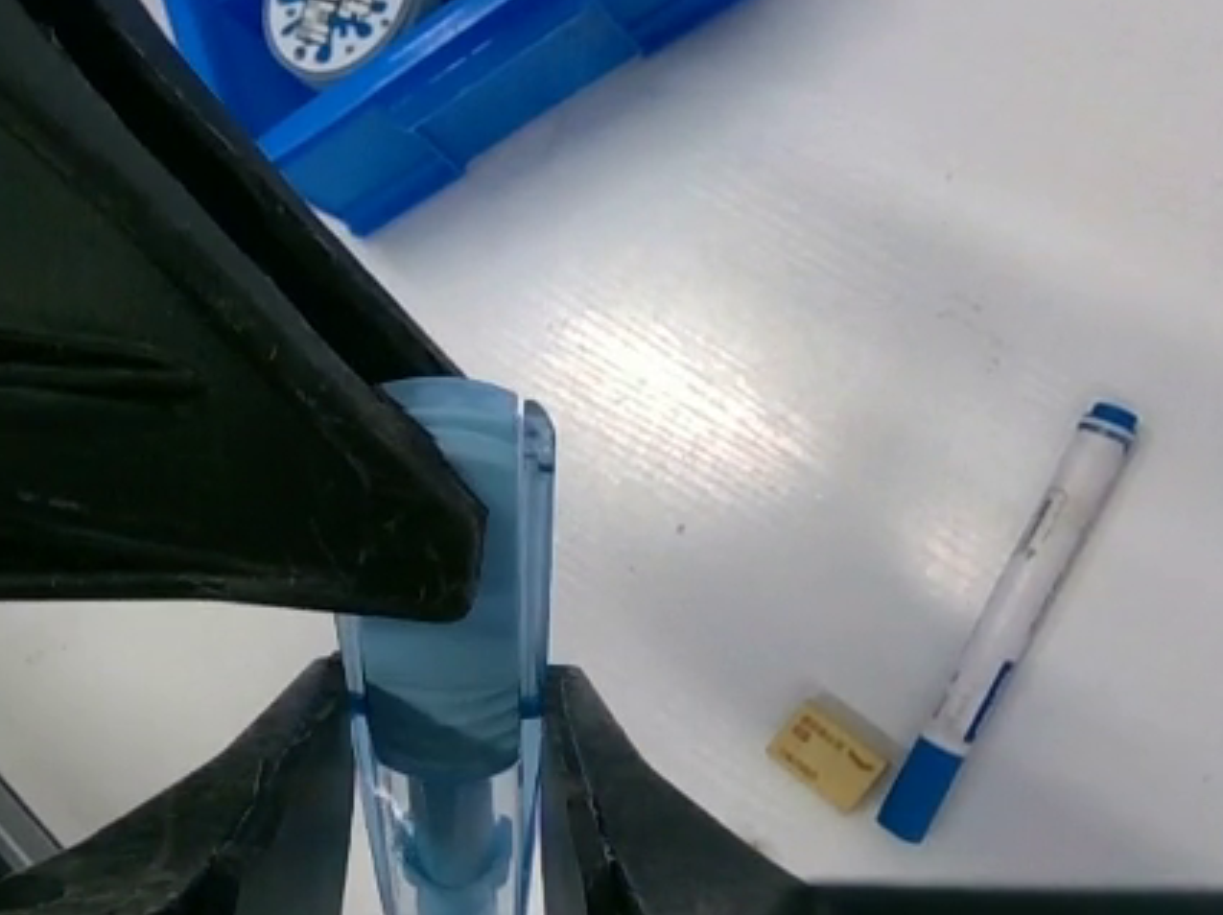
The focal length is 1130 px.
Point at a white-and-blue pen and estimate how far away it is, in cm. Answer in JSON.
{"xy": [1094, 458], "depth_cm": 32.8}
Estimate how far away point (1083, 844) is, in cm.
33.1
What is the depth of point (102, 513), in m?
0.12
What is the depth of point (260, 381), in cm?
11.2
